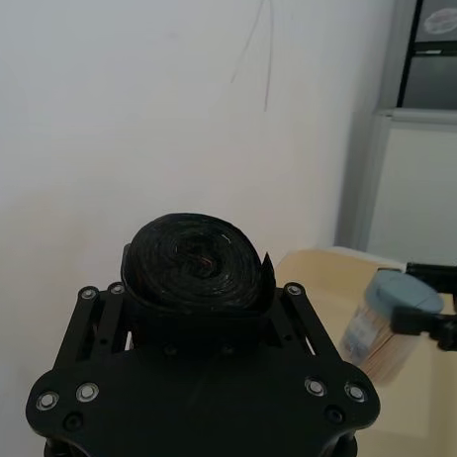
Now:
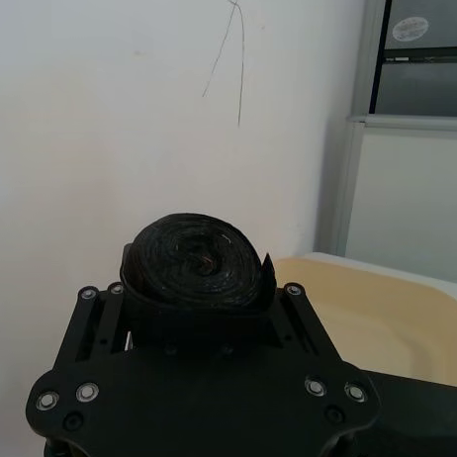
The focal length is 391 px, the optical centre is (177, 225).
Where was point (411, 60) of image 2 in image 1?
[443, 53]
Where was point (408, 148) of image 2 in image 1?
[435, 143]
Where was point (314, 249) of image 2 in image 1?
[334, 242]
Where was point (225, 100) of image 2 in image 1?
[252, 89]
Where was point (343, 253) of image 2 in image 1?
[364, 247]
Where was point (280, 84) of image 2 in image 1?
[307, 75]
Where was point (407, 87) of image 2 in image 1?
[437, 81]
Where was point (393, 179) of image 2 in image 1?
[418, 174]
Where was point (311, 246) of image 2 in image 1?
[332, 239]
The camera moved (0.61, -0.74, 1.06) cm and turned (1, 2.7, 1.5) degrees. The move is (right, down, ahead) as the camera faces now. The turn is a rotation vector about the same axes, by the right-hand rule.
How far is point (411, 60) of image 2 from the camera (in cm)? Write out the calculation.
Match in image 1: (443, 53)
Lens distortion: small
Without the rotation = (443, 53) rotated by (-1, -2.7, -1.5) degrees = (411, 60)
Parallax in x = 411 - 411 = 0 px, too small to triangulate
Depth by eye ≈ 120.0 cm
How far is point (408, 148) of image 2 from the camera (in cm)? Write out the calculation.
Match in image 1: (435, 143)
Lens distortion: small
Without the rotation = (435, 143) rotated by (-1, -2.7, -1.5) degrees = (406, 146)
Parallax in x = 406 - 408 = -2 px, too small to triangulate
Depth by eye ≈ 83.2 cm
